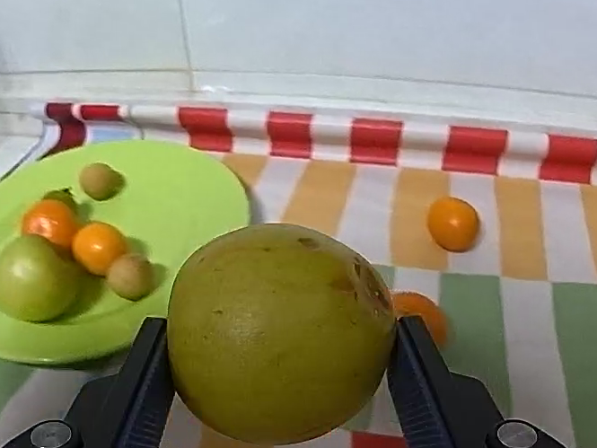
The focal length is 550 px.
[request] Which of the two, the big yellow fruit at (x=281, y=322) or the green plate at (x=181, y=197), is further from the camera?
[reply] the green plate
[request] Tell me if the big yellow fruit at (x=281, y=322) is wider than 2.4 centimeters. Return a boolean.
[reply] true
